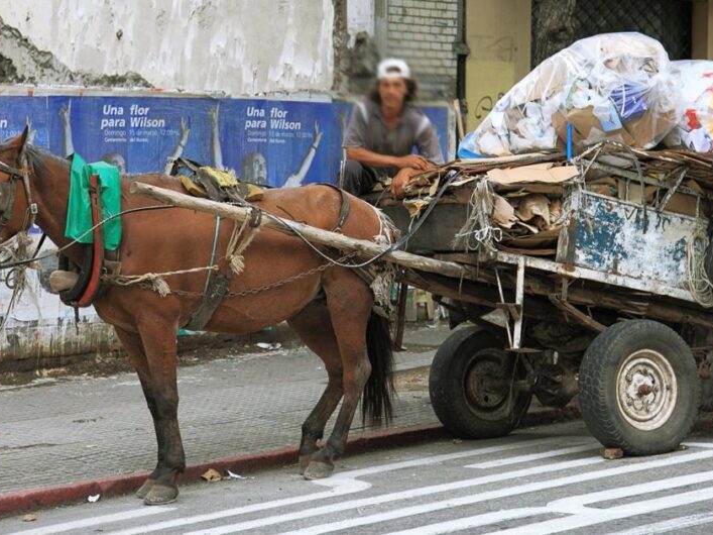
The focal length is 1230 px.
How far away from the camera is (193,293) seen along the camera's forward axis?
7022 millimetres

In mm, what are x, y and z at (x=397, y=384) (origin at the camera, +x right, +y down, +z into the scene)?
(354, 998, 10509)

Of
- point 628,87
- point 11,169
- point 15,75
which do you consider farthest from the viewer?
point 15,75

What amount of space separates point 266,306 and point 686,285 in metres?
2.70

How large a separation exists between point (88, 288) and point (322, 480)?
1860mm

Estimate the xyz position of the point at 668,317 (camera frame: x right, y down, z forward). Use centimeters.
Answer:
(204, 33, 804)

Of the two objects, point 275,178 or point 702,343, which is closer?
point 702,343

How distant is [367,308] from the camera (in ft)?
25.2

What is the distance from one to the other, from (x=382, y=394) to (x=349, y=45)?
5.51 m

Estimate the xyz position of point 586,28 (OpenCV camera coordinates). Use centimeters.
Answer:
(271, -281, 1446)

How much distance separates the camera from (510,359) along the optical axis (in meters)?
8.59

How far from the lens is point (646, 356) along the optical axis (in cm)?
762

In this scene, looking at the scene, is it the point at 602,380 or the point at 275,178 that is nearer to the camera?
the point at 602,380

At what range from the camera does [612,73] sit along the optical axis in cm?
778

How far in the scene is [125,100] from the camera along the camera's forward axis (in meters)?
11.2

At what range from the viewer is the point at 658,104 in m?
7.79

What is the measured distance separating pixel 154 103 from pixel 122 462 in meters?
4.49

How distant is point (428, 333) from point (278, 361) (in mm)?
1945

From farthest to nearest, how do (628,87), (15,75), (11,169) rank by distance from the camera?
(15,75), (628,87), (11,169)

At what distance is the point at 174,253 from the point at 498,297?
2231 mm

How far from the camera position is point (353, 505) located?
264 inches

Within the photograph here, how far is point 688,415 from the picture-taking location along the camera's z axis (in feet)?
25.4
